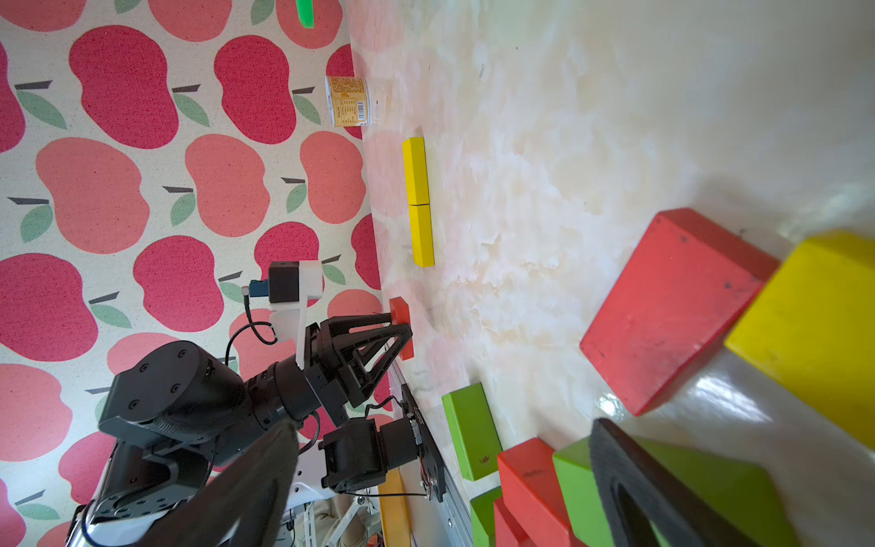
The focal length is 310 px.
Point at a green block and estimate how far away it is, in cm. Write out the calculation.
Pixel: (466, 407)
Edges: (452, 438), (494, 426)
Size in pixels = sqrt((494 - 452)**2 + (438 - 426)**2) = 44 px
True size ~ 3.5 cm
Distance from the camera = focal length * true size / size in pixels = 310 * 3.5 / 44 = 24.7 cm
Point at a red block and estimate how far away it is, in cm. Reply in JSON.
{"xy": [694, 274], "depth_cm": 8.4}
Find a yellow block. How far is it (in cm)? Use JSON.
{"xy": [414, 145], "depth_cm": 29.5}
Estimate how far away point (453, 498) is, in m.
0.398
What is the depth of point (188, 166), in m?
0.613
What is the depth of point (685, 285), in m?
0.086
